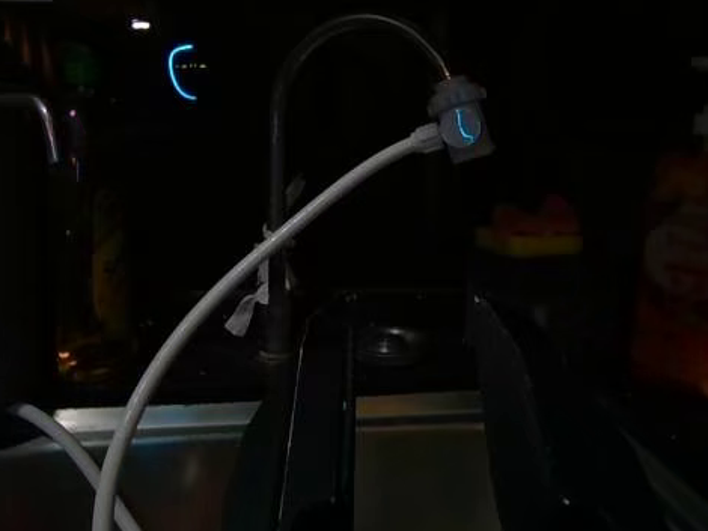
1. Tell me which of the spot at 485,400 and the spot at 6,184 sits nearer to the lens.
spot at 485,400
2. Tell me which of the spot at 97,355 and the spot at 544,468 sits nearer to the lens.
spot at 544,468
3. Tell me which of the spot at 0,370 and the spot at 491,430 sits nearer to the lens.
spot at 491,430
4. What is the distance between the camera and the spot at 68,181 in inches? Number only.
18
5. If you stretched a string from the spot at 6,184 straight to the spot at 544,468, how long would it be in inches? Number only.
17
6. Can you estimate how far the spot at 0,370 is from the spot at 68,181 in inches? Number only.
6
